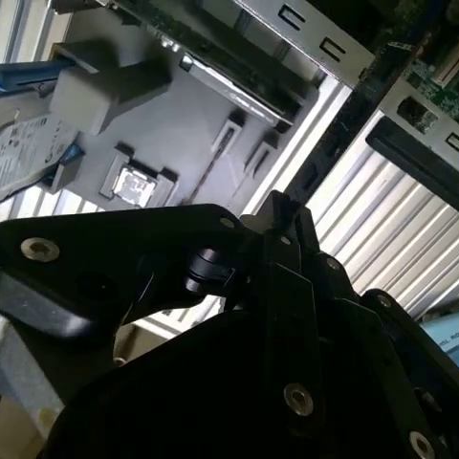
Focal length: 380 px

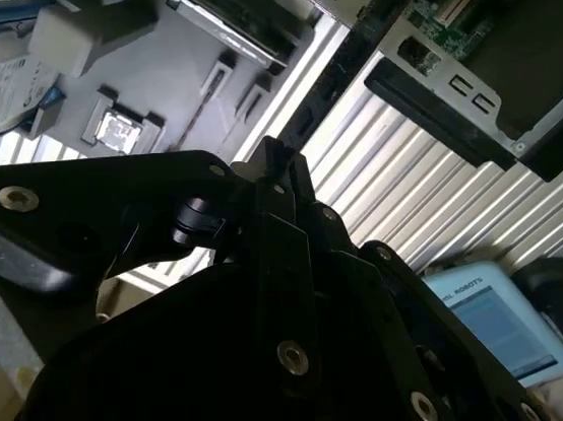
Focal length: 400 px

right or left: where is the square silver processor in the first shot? left
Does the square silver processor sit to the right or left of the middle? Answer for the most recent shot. left
